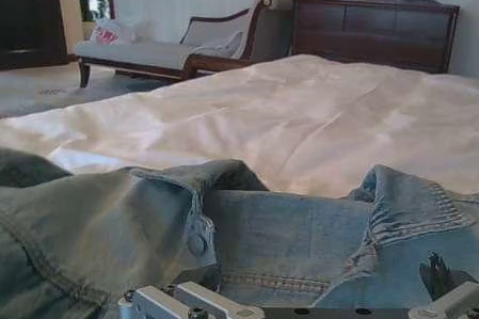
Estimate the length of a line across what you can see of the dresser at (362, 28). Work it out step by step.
Actual size ≈ 112.8 cm
Edges: (295, 20), (452, 40)
Size in pixels = √((452 − 295)² + (40 − 20)²) = 158 px
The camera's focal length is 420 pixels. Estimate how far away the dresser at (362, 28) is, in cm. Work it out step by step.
Distance from the camera = focal length × actual size ÷ size in pixels = 420 × 112.8 ÷ 158 = 299.8 cm
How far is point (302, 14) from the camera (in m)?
3.06
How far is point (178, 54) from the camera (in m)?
3.28
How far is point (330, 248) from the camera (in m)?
0.37
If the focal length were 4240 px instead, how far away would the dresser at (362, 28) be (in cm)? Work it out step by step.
Distance from the camera = focal length × actual size ÷ size in pixels = 4240 × 112.8 ÷ 158 = 3027.0 cm
